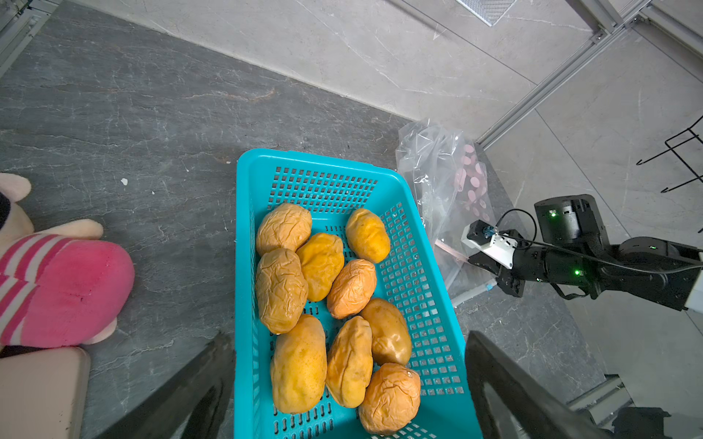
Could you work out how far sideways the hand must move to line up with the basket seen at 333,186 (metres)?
0.027 m to the left
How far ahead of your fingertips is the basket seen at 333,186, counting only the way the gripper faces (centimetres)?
29.9 cm
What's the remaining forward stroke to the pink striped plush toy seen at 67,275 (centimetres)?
10.1 cm
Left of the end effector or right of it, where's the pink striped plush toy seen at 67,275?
Left
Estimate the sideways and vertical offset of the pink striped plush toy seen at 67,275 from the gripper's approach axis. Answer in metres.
0.242 m to the left / 0.054 m down
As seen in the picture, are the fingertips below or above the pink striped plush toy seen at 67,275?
Below
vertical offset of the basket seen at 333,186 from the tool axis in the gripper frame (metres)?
0.056 m down
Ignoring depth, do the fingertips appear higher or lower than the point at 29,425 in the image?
Higher
